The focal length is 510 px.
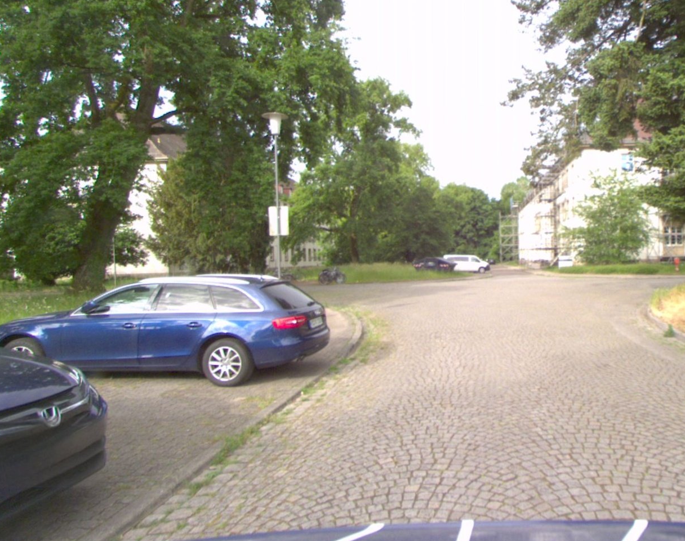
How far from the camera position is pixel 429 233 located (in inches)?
2807

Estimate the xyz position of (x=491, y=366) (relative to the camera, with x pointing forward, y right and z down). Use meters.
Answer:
(7.72, 2.36, 1.51)

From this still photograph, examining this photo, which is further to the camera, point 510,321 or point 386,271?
point 386,271

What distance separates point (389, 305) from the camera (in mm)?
18939

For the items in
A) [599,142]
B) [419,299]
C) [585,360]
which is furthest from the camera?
[419,299]

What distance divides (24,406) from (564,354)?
23.8 ft

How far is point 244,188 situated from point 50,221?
28.5 ft

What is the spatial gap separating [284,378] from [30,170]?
19.5m

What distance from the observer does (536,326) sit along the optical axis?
11.5 meters

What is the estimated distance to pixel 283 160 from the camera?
3093 centimetres

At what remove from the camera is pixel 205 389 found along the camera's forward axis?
787 centimetres

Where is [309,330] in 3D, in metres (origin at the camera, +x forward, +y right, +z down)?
(7.55, -0.36, 0.84)

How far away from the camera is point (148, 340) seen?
24.6ft

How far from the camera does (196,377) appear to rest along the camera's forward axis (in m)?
7.44

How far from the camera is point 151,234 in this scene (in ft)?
146

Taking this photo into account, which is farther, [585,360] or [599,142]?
[599,142]

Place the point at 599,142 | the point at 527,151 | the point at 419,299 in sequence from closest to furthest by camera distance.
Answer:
the point at 599,142 → the point at 527,151 → the point at 419,299

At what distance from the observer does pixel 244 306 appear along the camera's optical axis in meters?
7.40

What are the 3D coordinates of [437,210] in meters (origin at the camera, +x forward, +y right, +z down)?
(72.42, 14.13, -8.60)

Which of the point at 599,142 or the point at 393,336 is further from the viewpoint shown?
the point at 599,142

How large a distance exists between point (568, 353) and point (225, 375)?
5392 millimetres

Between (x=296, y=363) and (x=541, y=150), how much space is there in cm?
1322

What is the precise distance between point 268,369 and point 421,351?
11.3 feet
